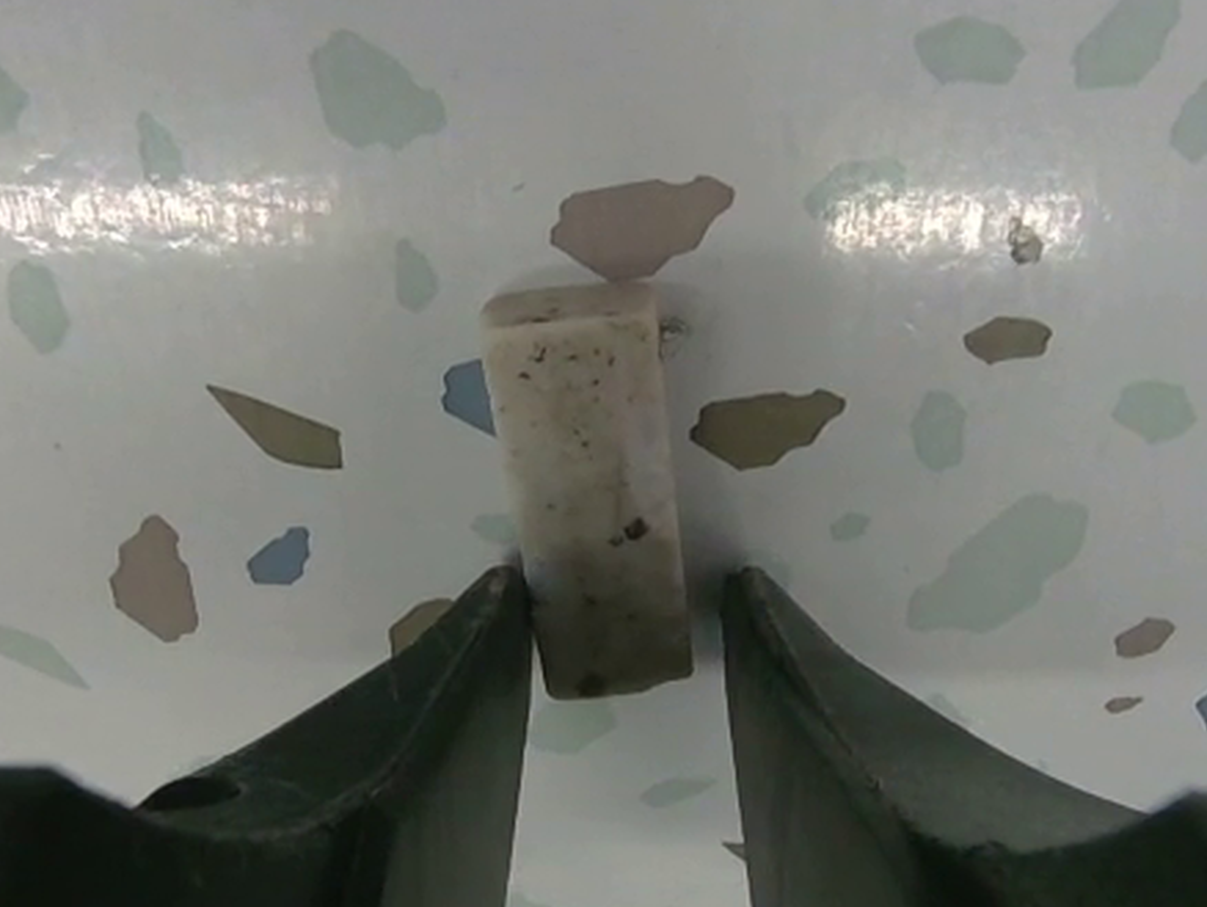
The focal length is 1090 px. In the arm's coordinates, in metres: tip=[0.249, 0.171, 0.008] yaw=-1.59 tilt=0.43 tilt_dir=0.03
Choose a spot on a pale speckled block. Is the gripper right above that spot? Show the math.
Pale speckled block: at (591, 489)
Spot straight below the gripper: (623, 593)
Offset right in the picture ≈ -0.004 m
Offset up in the picture ≈ 0.021 m
Picture right, in the arm's axes = (cos(yaw), sin(yaw)) = (cos(-1.59), sin(-1.59)) = (-0.019, -1.000)
Picture up, in the arm's axes = (-sin(yaw), cos(yaw)) = (1.000, -0.019)
Move = offset right * picture right + offset up * picture up = -0.004 * (-0.019, -1.000) + 0.021 * (1.000, -0.019) = (0.021, 0.004) m
Goal = tip + move = (0.249, 0.171) + (0.021, 0.004) = (0.270, 0.175) m
Distance to move = sqrt(0.021^2 + 0.004^2) = 0.021 m
Lined up (within 0.02 m)? 0.021 >= 0.02, so no
